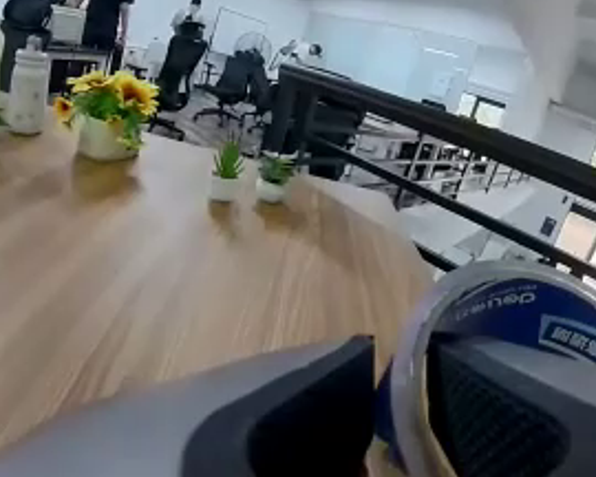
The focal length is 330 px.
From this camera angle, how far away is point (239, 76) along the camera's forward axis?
4.179m

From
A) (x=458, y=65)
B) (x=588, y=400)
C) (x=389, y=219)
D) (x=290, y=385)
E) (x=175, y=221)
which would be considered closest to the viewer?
(x=588, y=400)

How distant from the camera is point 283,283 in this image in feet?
1.455

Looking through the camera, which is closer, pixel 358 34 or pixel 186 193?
pixel 186 193

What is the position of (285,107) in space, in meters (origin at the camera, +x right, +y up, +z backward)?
(-0.065, 0.516, -1.283)

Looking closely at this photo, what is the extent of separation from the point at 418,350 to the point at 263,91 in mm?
4494

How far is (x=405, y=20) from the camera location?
4.623m

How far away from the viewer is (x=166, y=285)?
0.390m

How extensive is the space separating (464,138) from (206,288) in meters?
0.711

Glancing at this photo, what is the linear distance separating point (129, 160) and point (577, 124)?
20.856ft

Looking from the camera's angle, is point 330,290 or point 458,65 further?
point 458,65

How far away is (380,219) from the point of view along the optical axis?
28.06 inches

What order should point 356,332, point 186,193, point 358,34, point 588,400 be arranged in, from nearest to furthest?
point 588,400, point 356,332, point 186,193, point 358,34

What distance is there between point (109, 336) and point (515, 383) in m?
0.333

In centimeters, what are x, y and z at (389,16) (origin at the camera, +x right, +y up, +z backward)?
(139.3, 379.8, -476.0)

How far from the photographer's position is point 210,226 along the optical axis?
1.729 ft

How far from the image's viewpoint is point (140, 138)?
0.621 m

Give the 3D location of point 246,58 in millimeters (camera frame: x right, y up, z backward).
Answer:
(-813, 2399, -4247)

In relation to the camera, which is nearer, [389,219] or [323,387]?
[323,387]

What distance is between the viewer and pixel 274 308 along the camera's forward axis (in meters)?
0.399

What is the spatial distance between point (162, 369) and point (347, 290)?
0.819ft

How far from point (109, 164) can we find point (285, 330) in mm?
485

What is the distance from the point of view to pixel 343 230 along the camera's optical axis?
623mm
